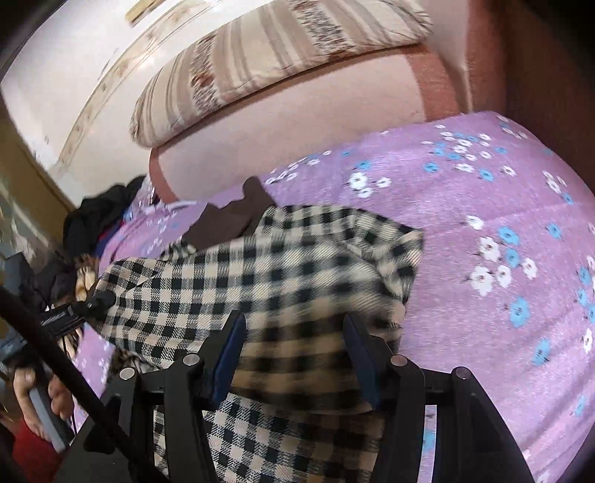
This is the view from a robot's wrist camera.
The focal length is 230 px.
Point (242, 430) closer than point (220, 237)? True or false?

true

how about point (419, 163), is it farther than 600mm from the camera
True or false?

false

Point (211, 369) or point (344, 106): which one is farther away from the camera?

point (344, 106)

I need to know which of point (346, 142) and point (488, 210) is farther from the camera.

point (346, 142)

